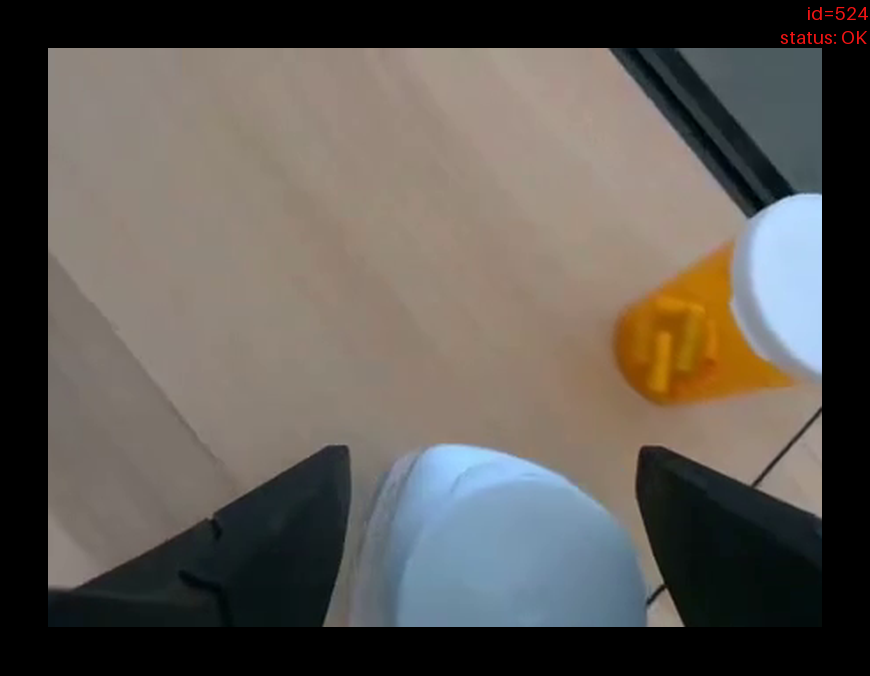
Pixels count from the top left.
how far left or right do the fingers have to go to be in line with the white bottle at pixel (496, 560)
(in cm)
0.3 cm to the left
